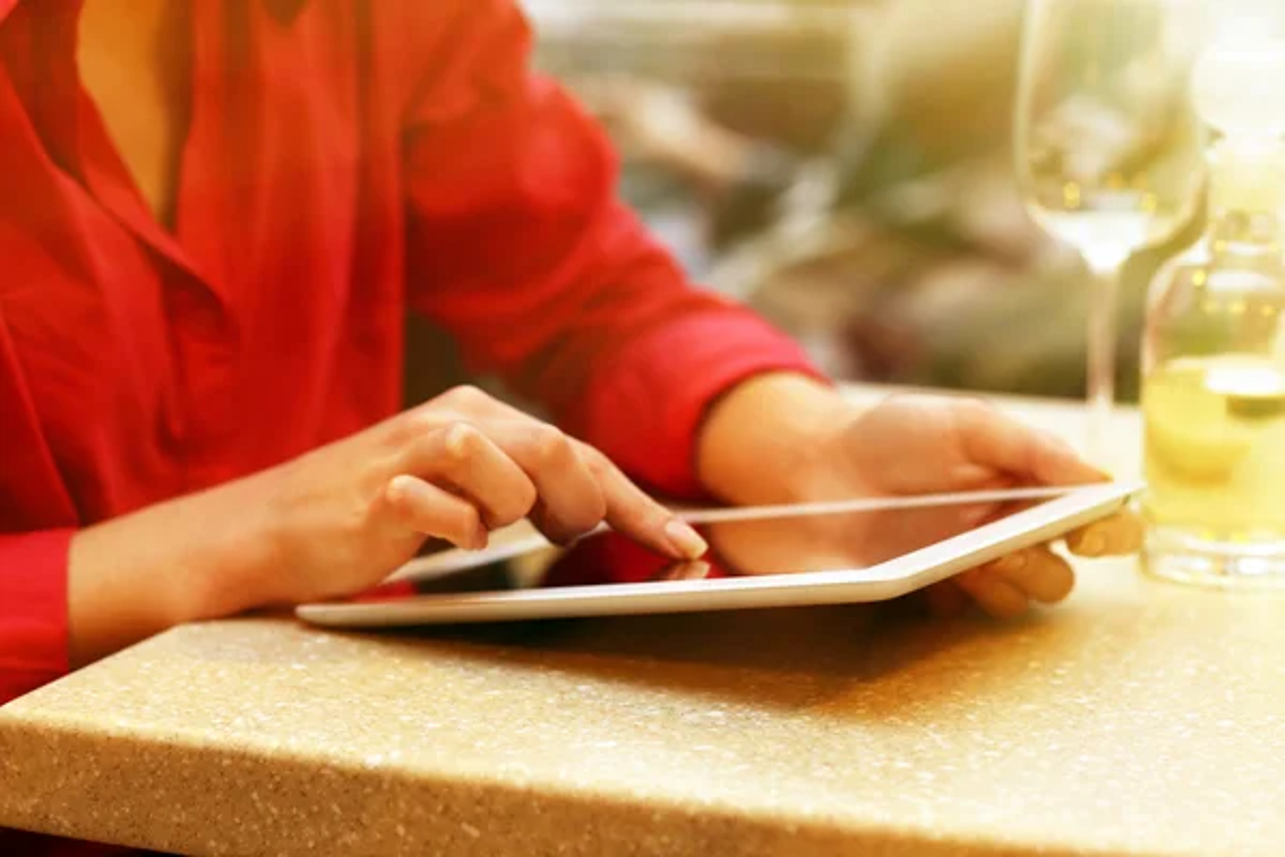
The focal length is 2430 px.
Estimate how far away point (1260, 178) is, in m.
0.799
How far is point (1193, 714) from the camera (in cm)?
67.2
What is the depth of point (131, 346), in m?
0.850
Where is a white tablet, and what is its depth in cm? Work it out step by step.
Pixel: (729, 566)
Endpoints: (298, 611), (1127, 502)
Apparent size = √((1127 − 298)² + (611 − 502)²) = 836 px
Real size ≈ 25.0 cm
Depth = focal length × real size / apparent size = 2430 × 25.0 / 836 = 72.7 cm
